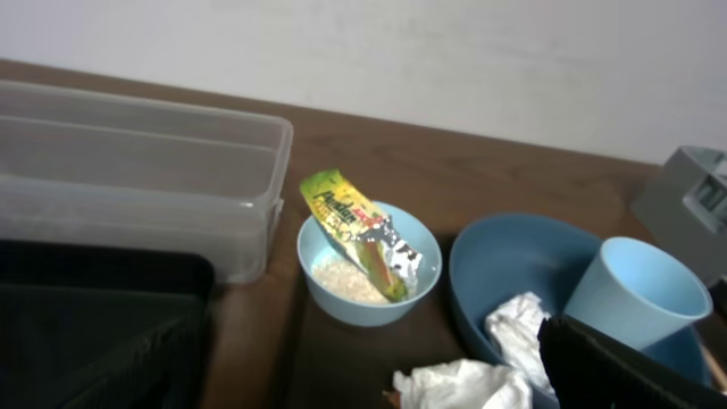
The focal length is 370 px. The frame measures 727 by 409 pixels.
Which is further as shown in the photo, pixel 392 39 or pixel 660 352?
pixel 392 39

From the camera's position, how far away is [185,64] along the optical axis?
0.552 metres

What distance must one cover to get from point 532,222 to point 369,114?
324mm

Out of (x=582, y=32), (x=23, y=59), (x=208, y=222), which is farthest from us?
(x=23, y=59)

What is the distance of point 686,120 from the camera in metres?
0.592

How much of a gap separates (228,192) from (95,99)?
141 millimetres

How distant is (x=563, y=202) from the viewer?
500mm

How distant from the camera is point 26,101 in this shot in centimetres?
32.6

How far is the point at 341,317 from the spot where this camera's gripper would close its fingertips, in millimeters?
199

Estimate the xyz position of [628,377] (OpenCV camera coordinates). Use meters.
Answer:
(0.047, 0.031, 0.066)

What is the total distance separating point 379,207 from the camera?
0.344 m

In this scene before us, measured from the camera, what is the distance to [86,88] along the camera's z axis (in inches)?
20.61

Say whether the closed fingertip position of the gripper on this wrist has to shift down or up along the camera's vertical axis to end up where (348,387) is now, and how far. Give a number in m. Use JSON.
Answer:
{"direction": "down", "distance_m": 0.095}

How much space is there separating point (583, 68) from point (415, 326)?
1.566ft

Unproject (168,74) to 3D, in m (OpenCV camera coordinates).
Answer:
(-0.304, -0.200, 0.561)

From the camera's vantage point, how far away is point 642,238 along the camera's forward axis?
0.466m

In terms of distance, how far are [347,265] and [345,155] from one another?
20.9 cm

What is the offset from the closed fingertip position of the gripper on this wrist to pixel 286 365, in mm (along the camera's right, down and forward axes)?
(-57, 81, 169)

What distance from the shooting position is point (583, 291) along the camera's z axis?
0.301 metres

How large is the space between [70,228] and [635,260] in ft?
1.430

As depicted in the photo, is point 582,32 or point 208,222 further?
point 582,32

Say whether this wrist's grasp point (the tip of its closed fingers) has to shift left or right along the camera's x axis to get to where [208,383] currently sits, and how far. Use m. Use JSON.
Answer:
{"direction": "left", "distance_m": 0.106}

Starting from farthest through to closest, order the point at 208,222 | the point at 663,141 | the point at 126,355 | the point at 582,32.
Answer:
the point at 663,141 > the point at 582,32 > the point at 208,222 > the point at 126,355

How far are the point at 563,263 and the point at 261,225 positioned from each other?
0.969 feet

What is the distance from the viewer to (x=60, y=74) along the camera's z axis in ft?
1.782

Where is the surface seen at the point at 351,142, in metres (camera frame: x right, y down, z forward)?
(-0.022, -0.089, 0.528)

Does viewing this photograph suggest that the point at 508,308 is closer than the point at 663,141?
Yes
